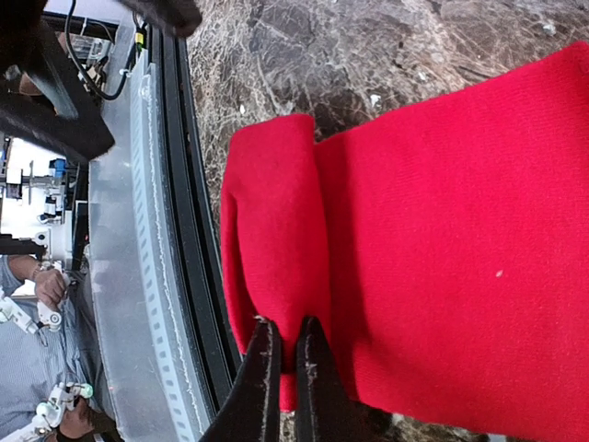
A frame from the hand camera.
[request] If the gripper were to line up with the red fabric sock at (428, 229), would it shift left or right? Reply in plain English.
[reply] Compared with the jaws, the red fabric sock at (428, 229) is off to the right.
